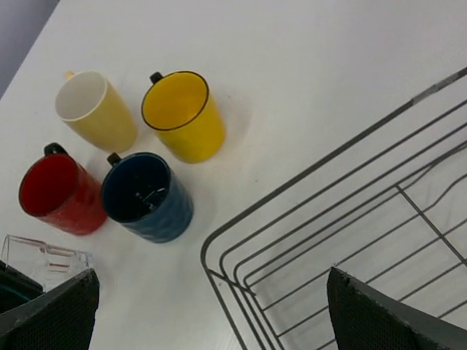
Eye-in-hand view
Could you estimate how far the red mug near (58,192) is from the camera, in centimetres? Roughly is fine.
54cm
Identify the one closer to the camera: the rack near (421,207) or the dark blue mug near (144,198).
the rack
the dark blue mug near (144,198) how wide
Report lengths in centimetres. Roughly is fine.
11cm
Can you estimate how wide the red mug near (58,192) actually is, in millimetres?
78mm
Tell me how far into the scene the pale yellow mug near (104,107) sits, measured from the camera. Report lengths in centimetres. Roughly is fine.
50cm
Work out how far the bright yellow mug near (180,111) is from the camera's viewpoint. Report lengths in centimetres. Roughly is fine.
53cm
